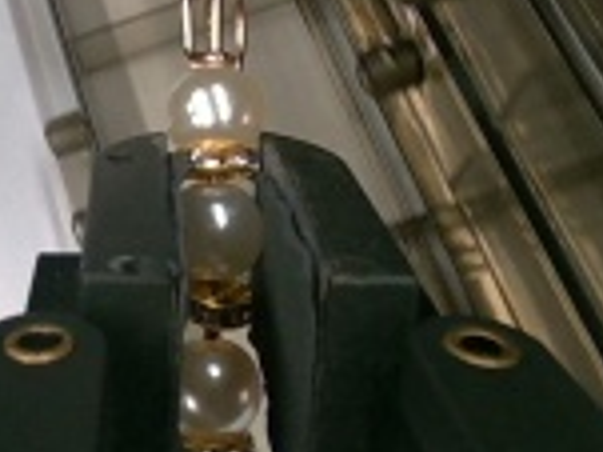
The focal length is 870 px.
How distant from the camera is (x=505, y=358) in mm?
72

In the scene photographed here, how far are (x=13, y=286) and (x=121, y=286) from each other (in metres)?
0.15

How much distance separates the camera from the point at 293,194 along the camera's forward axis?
0.283 feet

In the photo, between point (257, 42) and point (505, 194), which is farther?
point (257, 42)

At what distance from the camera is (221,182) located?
0.09 metres

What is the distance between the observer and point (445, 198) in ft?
0.62

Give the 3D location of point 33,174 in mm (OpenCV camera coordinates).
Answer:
(-71, -13, 223)

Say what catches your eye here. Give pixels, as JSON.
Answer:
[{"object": "pearl bracelet", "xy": [217, 242]}]

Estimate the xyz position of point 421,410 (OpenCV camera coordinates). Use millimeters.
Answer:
(8, 13, 69)

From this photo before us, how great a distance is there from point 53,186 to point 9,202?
0.01 m

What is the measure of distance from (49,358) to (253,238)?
0.101ft

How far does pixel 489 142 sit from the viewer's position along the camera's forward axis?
16.0 centimetres

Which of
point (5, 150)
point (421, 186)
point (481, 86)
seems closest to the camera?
point (481, 86)

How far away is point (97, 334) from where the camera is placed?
0.07 meters

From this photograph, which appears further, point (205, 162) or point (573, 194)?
point (573, 194)

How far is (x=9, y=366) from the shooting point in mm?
62

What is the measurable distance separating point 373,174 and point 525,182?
0.08 metres

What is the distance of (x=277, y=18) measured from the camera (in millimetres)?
240
